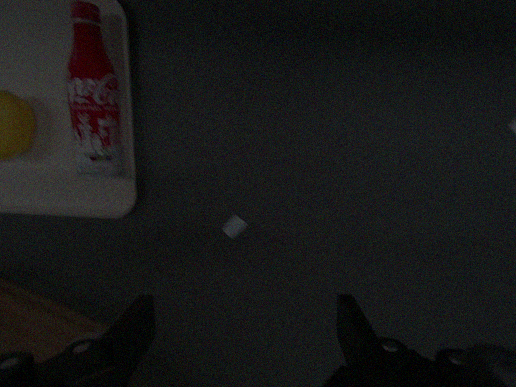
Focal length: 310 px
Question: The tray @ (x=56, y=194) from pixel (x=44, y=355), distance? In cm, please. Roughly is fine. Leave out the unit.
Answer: 20

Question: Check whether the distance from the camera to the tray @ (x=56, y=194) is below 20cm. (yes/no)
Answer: No

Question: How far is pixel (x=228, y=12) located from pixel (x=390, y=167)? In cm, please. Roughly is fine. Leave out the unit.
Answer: 27

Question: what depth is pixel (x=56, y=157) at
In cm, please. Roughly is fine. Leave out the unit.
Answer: 40

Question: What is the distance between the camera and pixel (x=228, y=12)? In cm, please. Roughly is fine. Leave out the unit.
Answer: 36

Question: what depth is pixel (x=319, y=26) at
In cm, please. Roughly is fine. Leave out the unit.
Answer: 36

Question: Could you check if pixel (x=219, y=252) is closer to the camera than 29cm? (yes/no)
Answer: No

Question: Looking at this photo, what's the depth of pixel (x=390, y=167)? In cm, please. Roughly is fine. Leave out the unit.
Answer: 39

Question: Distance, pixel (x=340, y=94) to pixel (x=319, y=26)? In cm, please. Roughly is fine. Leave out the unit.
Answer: 8

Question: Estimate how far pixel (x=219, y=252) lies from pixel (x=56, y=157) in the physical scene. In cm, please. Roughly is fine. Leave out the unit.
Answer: 25

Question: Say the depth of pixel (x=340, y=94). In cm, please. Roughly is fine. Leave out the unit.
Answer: 37

